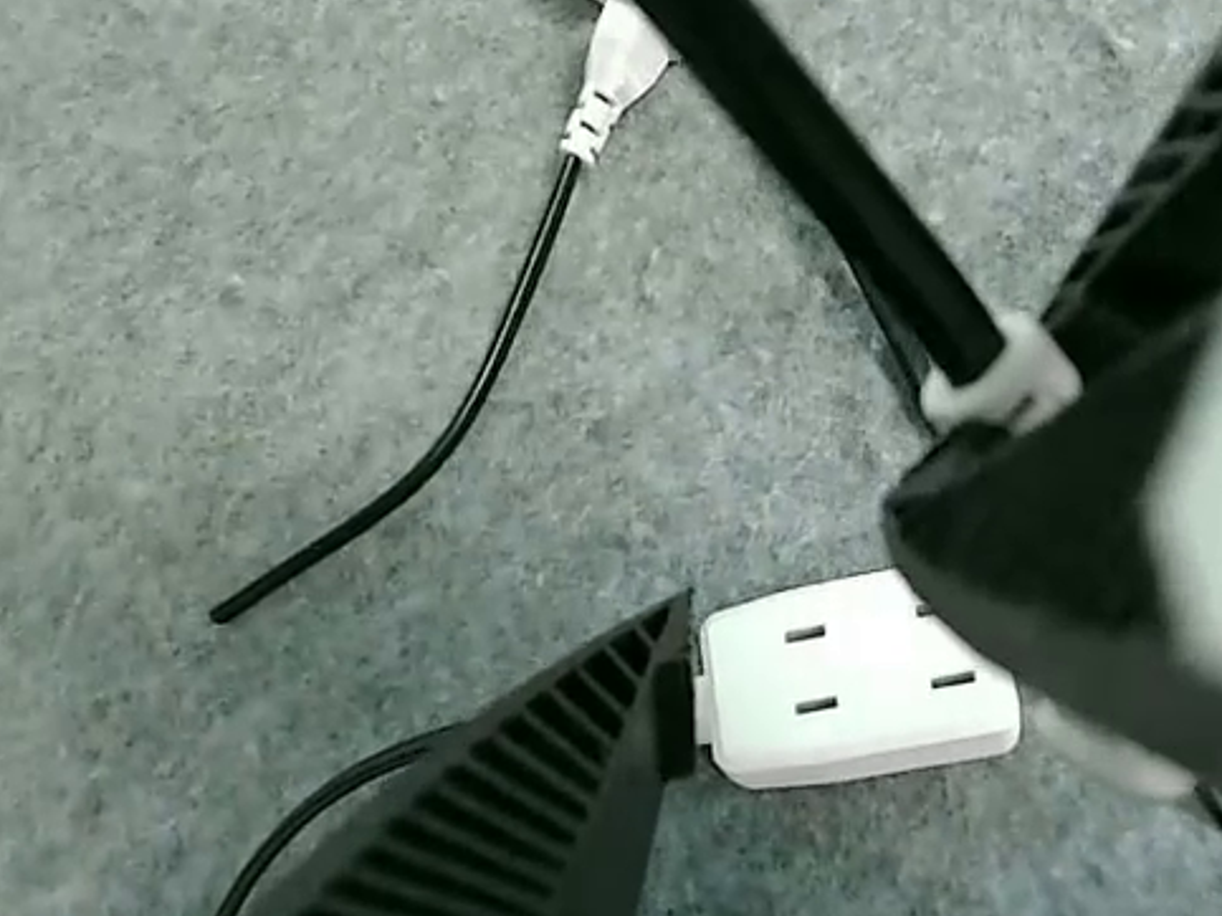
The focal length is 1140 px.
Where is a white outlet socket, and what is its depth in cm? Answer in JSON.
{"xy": [851, 687], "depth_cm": 18.1}
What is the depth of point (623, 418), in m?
0.23
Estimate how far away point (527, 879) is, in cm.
8.9
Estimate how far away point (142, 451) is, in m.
0.26
